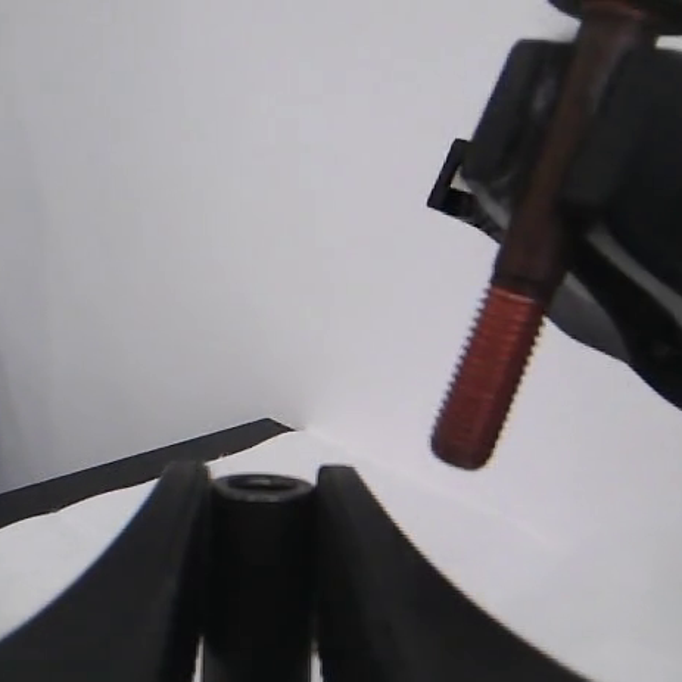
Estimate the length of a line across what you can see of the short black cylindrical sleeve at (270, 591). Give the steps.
Real size ≈ 1.5 cm
Endpoints: (206, 588), (312, 593)
Size in the image = sqrt((312 - 206)^2 + (593 - 588)^2) = 106 px
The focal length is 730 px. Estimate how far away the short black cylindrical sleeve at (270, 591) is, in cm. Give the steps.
Distance = focal length * real size / size in the image = 730 * 1.5 / 106 = 10.3 cm
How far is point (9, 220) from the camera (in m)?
1.345
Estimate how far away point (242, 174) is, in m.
0.980
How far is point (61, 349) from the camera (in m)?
1.277
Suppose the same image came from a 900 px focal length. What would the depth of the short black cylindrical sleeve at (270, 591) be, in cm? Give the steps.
Distance = focal length * real size / size in the image = 900 * 1.5 / 106 = 12.7 cm
